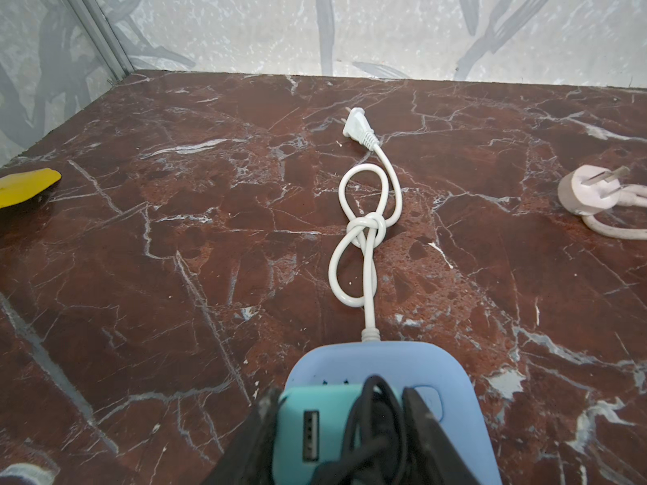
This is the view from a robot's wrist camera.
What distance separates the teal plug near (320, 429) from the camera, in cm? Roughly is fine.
8 centimeters
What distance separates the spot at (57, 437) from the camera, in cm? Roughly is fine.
17 centimeters
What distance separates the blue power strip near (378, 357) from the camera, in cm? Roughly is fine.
14 centimeters
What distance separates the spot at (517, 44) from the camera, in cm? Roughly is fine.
36 centimeters
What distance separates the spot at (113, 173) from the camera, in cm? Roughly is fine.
32 centimeters
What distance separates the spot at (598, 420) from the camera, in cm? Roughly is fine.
14 centimeters
